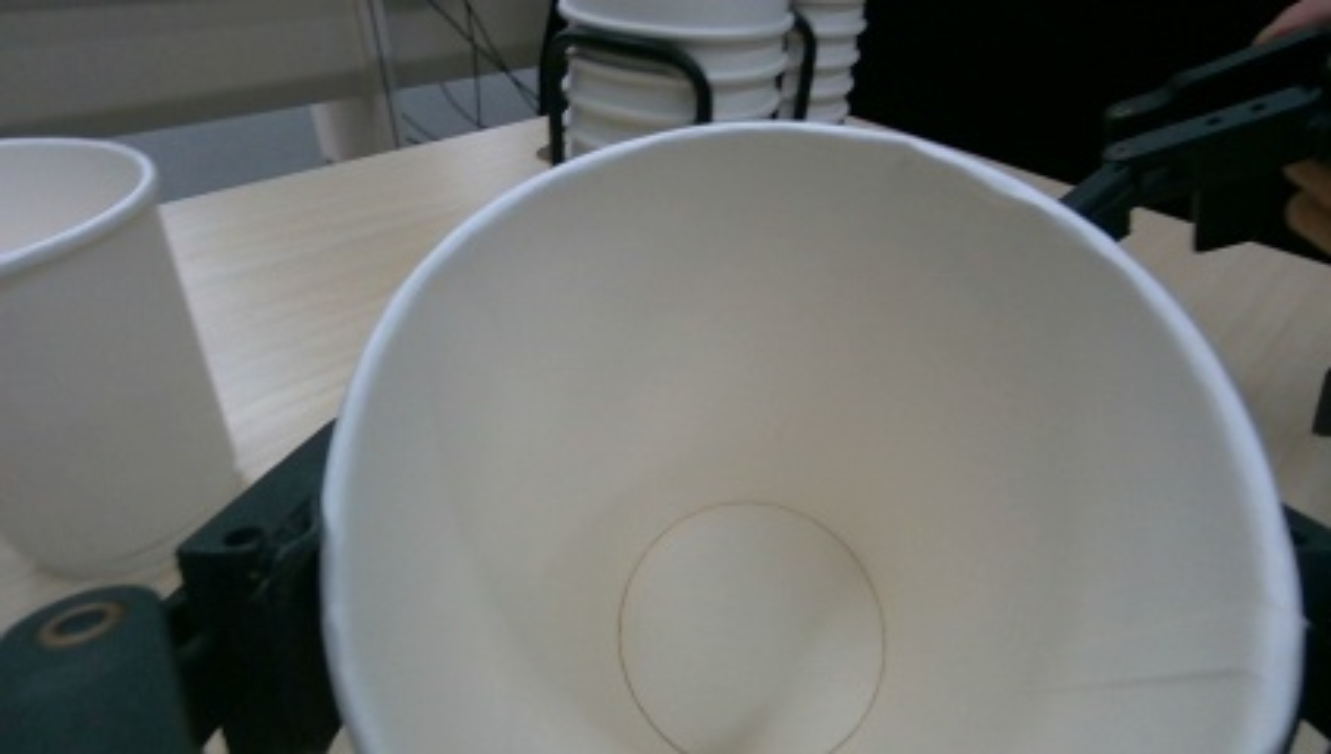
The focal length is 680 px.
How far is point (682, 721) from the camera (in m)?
0.119
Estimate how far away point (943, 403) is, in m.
0.092
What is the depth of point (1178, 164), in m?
0.196
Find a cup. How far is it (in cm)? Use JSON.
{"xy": [117, 457], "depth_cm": 18.5}
